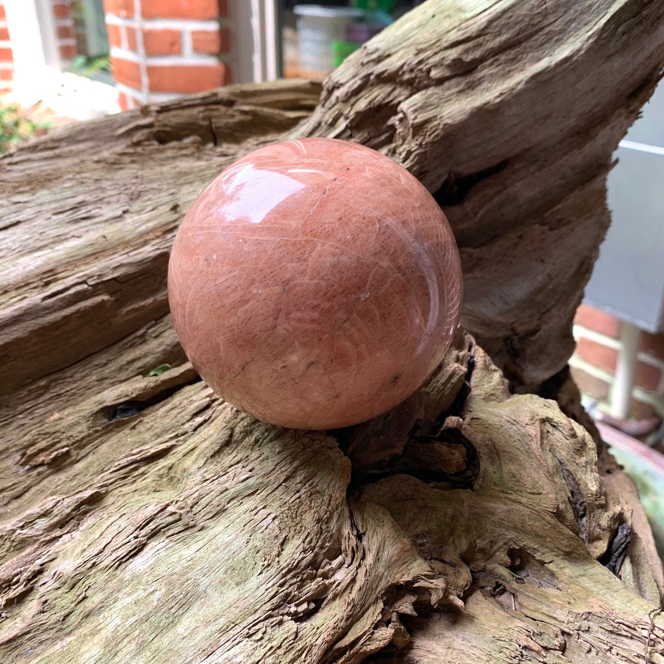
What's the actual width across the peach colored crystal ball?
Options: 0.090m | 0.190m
0.090m
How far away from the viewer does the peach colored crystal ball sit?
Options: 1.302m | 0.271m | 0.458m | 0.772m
0.271m
